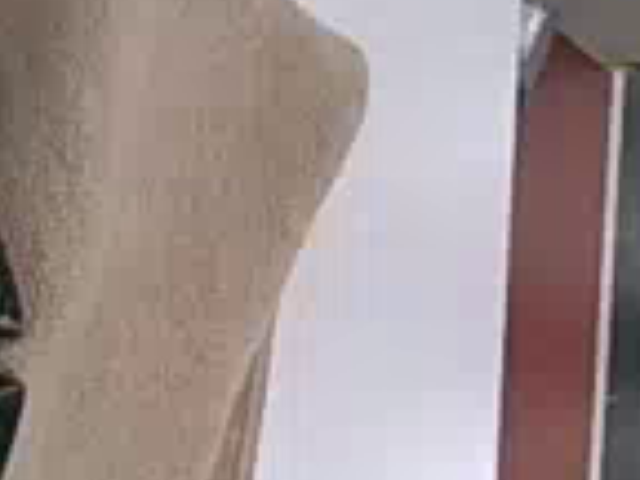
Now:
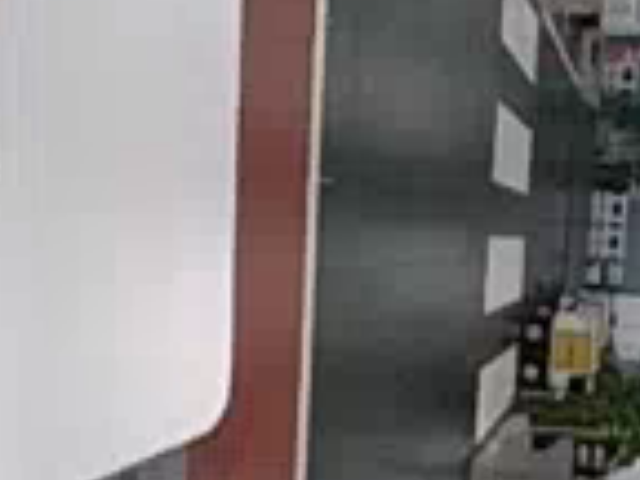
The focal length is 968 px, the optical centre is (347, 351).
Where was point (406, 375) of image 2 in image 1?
out of view
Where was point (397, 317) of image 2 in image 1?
out of view
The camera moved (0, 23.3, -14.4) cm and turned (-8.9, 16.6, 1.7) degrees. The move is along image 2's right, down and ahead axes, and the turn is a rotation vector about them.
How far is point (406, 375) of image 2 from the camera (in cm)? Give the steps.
Same point in image 1: out of view, so can't triangulate
Depth by eye ≈ 484.8 cm
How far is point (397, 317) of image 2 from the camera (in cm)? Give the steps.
Same point in image 1: out of view, so can't triangulate
Depth by eye ≈ 455.8 cm
